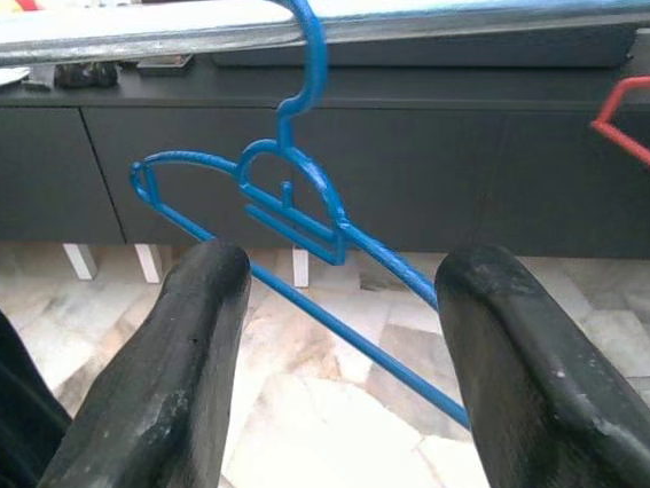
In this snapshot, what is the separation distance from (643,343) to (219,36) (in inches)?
46.35

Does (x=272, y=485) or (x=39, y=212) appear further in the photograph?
(x=39, y=212)

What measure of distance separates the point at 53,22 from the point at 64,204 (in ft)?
2.845

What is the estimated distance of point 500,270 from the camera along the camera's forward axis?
0.080 metres

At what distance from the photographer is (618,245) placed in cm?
92.3

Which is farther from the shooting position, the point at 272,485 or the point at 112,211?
the point at 112,211

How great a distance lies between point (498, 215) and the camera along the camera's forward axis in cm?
89.1

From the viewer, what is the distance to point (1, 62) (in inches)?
7.19

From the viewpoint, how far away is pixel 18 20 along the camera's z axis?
17.2 centimetres

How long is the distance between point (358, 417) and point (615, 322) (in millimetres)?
657

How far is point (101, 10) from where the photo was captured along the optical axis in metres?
0.176

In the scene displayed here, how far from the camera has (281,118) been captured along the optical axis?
0.200 meters

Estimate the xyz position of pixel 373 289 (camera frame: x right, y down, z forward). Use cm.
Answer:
(11.9, 11.4, 115.3)

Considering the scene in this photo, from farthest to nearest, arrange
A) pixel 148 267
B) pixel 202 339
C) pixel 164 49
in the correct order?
pixel 148 267
pixel 164 49
pixel 202 339

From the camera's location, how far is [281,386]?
37.07 inches

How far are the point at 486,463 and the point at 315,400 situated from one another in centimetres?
88.6

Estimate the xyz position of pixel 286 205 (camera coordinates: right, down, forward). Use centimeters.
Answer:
(-2.1, -2.0, 24.7)

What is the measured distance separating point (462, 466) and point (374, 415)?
7.09 inches

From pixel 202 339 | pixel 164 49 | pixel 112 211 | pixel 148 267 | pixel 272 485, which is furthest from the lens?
pixel 148 267

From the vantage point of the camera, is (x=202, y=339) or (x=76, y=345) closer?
(x=202, y=339)

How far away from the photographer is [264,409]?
2.967 ft

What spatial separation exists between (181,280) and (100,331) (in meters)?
1.106

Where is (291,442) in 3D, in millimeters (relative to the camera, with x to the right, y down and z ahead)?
(-63, 375, 856)
